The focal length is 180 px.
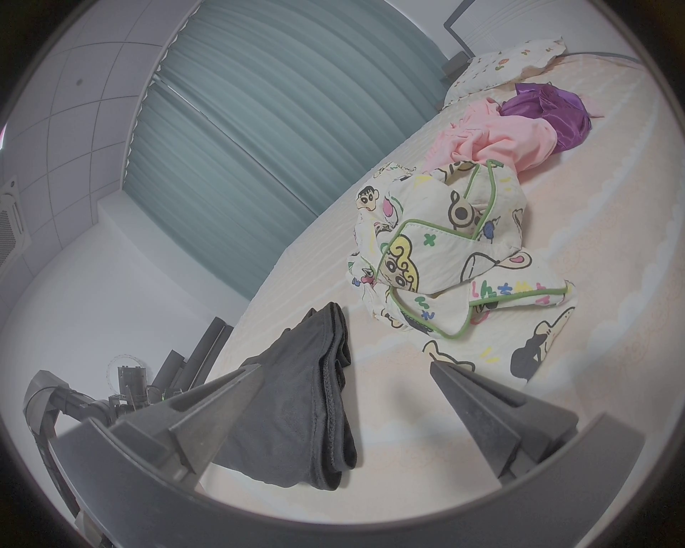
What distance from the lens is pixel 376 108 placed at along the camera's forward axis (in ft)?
3.56

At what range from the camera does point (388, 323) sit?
17.3 centimetres

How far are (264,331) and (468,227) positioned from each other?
19.90 inches

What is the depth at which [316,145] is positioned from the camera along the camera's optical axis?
4.243 ft

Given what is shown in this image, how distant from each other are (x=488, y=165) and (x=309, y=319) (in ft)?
0.83

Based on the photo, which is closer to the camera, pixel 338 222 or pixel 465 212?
pixel 465 212

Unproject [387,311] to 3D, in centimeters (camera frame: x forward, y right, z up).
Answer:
(15.2, 3.8, -3.1)

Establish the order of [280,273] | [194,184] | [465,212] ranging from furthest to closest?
[194,184]
[280,273]
[465,212]

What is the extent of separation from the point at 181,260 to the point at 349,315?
8.927ft

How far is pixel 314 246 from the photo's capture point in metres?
0.69

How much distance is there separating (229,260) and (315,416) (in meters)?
2.43

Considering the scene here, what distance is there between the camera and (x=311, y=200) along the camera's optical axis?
1.59 meters

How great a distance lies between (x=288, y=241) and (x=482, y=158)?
1.89 m

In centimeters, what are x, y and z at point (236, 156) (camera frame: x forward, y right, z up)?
(134.7, -95.3, 106.4)

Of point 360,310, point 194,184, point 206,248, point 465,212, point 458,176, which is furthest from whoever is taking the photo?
point 206,248

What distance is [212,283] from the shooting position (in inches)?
85.14

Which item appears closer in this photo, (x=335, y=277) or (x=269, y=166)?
(x=335, y=277)

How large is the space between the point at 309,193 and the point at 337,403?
166.2 centimetres

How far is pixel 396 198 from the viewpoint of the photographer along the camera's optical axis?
152mm

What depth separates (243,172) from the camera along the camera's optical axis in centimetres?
144.7

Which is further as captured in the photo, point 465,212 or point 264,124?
point 264,124

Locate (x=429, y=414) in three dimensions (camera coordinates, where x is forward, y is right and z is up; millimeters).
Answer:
(96, 57, -90)

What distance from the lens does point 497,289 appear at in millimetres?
90
